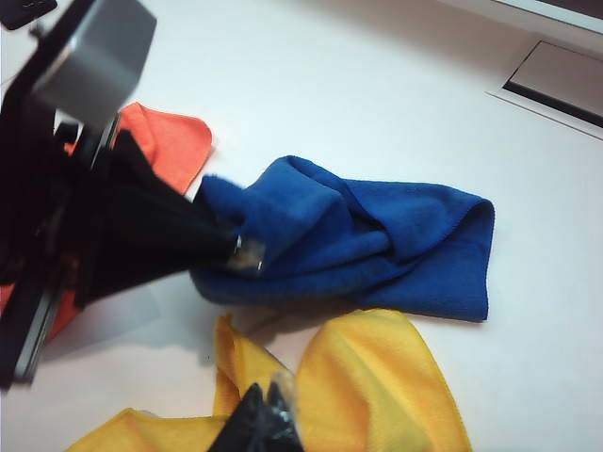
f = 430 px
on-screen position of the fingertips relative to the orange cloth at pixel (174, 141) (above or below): Below.
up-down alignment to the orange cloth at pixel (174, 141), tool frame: 8.1 centimetres down.
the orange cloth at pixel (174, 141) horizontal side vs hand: Left.
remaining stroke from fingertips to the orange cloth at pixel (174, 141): 36.9 centimetres.
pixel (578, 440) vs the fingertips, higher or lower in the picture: Lower.
